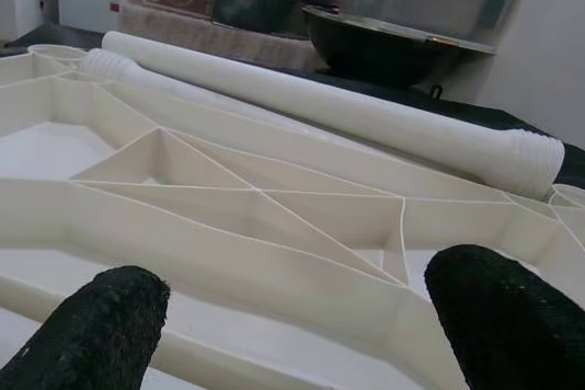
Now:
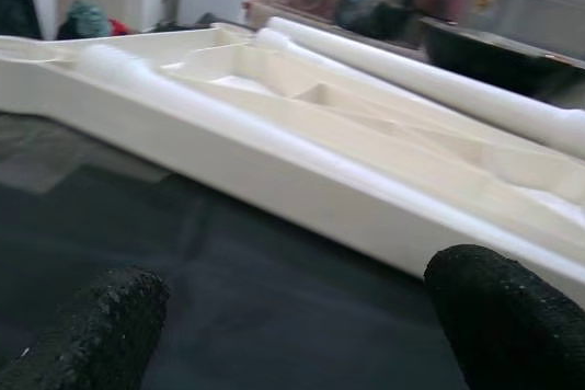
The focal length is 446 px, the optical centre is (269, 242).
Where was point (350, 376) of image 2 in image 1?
out of view
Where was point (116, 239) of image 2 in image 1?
out of view
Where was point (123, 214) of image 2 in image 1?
out of view
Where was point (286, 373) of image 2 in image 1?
out of view
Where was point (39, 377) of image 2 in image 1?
on the gripper
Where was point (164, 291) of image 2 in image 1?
on the gripper
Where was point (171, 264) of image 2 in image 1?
out of view
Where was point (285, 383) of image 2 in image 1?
out of view
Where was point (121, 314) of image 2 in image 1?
on the gripper
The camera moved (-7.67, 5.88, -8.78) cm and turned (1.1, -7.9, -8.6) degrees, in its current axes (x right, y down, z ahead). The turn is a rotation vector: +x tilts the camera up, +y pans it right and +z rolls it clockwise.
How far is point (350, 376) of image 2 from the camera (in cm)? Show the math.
Match in image 1: out of view, so can't triangulate
Depth by eye ≈ 17.9 cm
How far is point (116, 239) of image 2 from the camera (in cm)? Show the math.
Match in image 1: out of view, so can't triangulate
Depth by eye ≈ 21.9 cm
